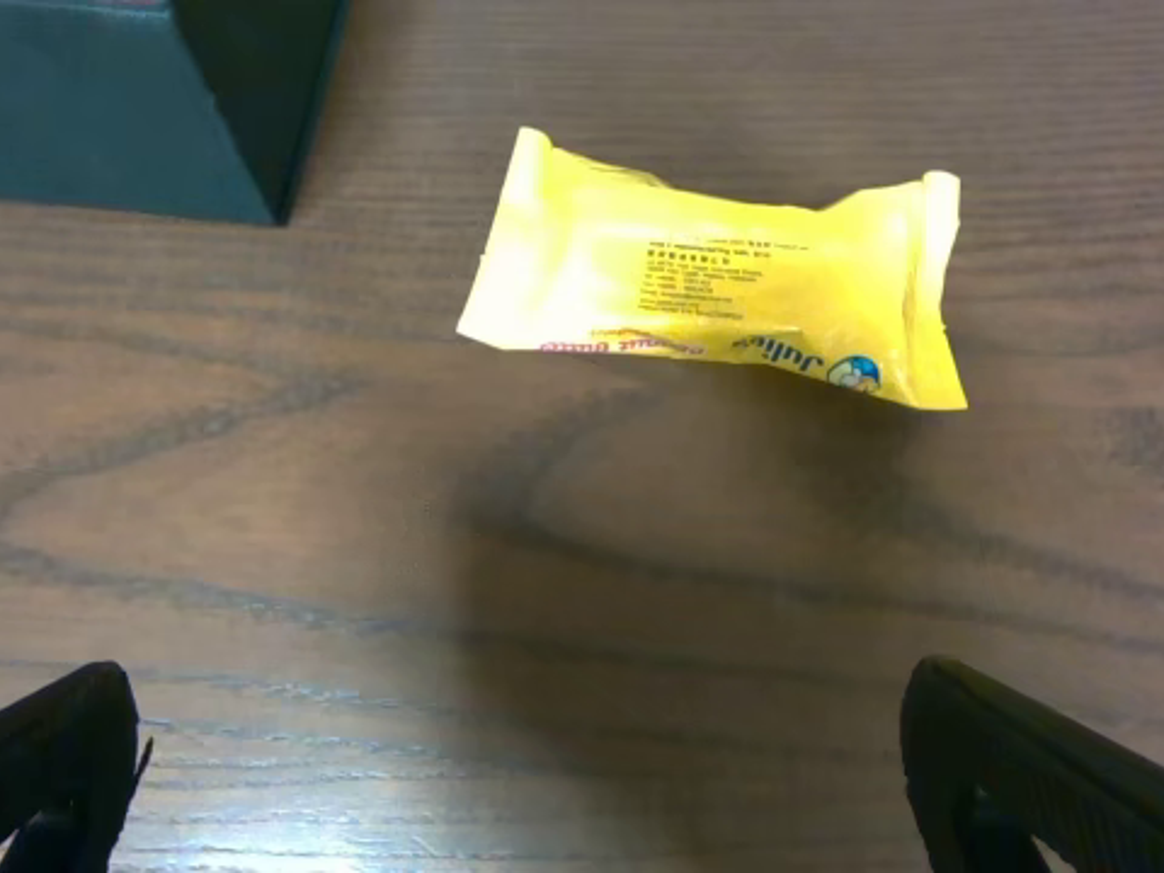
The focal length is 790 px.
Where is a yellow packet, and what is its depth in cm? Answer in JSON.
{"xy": [636, 267], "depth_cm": 20.3}
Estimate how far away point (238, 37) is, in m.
0.192
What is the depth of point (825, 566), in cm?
19.9
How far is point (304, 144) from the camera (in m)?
0.242
